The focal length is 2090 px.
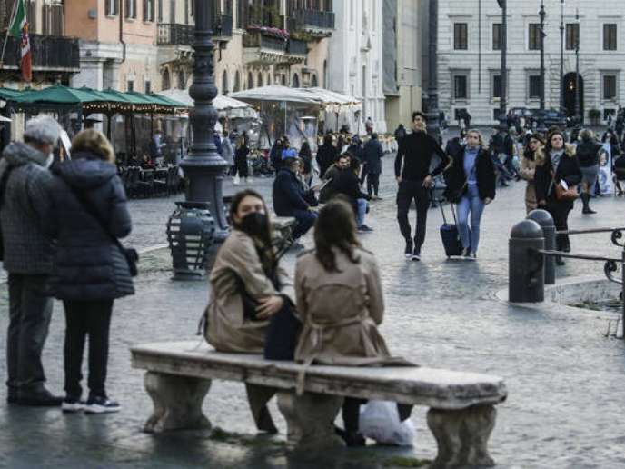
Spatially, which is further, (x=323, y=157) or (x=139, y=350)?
(x=323, y=157)

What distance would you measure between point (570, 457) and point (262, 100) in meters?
46.7

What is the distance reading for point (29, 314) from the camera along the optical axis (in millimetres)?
11866

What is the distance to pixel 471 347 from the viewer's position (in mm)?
15448

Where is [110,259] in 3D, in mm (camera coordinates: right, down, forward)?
(-1095, 135, 11302)

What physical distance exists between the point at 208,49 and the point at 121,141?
27.4 m

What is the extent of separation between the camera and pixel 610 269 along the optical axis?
63.8 feet

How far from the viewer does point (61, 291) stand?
36.9 feet

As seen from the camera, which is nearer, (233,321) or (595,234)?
(233,321)

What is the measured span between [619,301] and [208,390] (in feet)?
35.3

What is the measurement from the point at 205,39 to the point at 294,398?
514 inches

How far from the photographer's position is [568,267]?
23.9 m

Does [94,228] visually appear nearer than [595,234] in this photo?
Yes

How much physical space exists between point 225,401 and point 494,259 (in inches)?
513

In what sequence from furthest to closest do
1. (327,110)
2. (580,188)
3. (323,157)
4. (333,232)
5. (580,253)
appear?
(327,110), (323,157), (580,188), (580,253), (333,232)

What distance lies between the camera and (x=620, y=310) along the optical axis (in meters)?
20.3

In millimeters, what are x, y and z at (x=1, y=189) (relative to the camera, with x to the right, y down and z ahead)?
(-1776, -257, 11914)

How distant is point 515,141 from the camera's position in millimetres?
68971

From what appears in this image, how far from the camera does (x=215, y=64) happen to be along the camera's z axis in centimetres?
6776

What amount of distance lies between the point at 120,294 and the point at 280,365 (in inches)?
54.4

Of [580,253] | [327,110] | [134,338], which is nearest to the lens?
[134,338]

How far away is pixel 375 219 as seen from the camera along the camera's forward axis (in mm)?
34465

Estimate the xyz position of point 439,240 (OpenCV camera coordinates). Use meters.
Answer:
(1.71, 0.08, 28.21)
